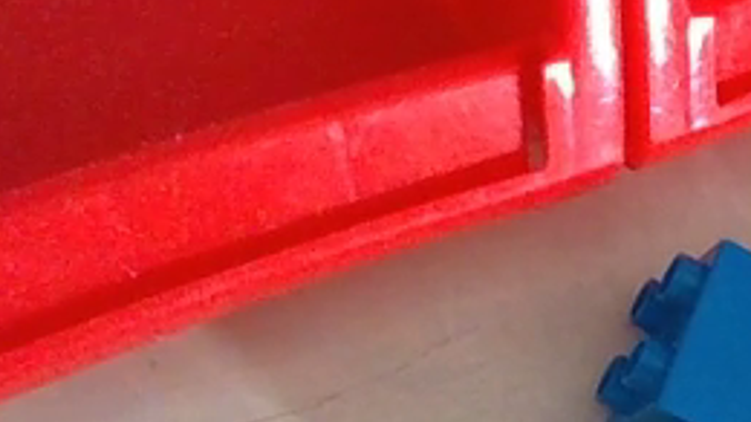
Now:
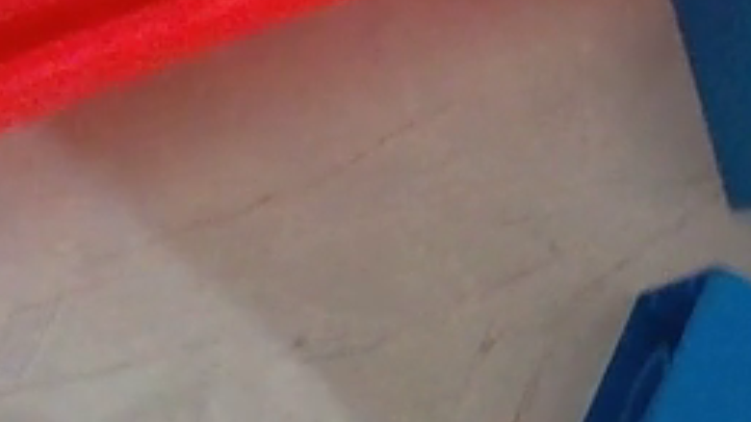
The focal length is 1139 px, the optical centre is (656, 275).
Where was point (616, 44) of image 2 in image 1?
[610, 281]
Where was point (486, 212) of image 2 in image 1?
[503, 411]
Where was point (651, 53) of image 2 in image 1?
[637, 289]
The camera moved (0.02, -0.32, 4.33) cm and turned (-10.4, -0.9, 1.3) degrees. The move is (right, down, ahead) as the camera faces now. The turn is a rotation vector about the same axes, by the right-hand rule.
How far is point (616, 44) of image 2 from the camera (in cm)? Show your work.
Match in image 1: (610, 281)
Lens distortion: small
Without the rotation = (610, 281) rotated by (10.4, 0.9, -1.3) degrees = (625, 73)
Disparity in y = 73 - 44 = 29 px
Pixels from centre = 73 - 275 = -202 px
Depth = (focal length * move down - pixels from centre * move ahead) / disparity = (1139 * (-0.32) - (-202) * 4.33) / 29 = (-364.48 - (-874.66)) / 29 = 510.18 / 29 = 17.6 cm
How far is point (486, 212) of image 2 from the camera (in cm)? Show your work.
Match in image 1: (503, 411)
Lens distortion: small
Without the rotation = (503, 411) rotated by (10.4, 0.9, -1.3) degrees = (523, 207)
Disparity in x = 523 - 486 = 37 px
Pixels from centre = 523 - 656 = -133 px
Depth = (focal length * move right - pixels from centre * move ahead) / disparity = (1139 * 0.02 - (-133) * 4.33) / 37 = (22.78 - (-575.89)) / 37 = 598.67 / 37 = 16.2 cm
